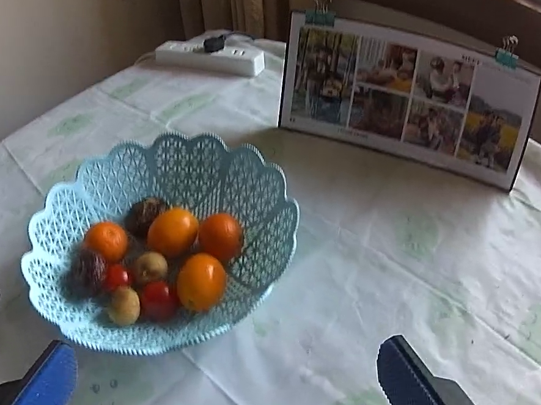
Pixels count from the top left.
Prompt: Planning a pinch grasp: is the orange-yellow fruit at pixel (201, 282) narrower than the 0.7 in finger gap?
Response: no

Prompt: I want the one farther from the camera, the light blue lattice basket or the white power strip. Answer in a sentence.
Response: Of the light blue lattice basket and the white power strip, the one farther from the camera is the white power strip.

Prompt: The orange-yellow fruit at pixel (201, 282) is how far from the camera? A rough figure will do. Answer in a sentence.
Response: The range from the camera to the orange-yellow fruit at pixel (201, 282) is 10 in.

